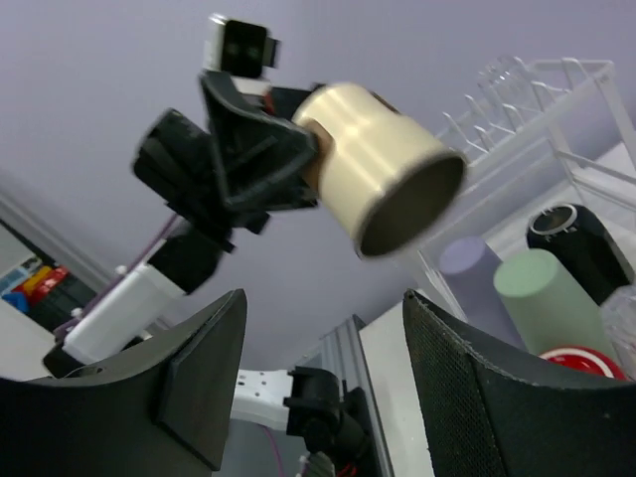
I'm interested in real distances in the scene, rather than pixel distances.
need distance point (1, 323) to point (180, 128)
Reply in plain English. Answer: Just about 239.6 cm.
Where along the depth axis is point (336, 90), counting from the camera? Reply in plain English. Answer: Depth: 22.5 cm.
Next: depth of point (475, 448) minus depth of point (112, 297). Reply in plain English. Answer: That's about -33.9 cm.
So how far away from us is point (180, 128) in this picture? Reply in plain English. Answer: About 32.9 cm from the camera.
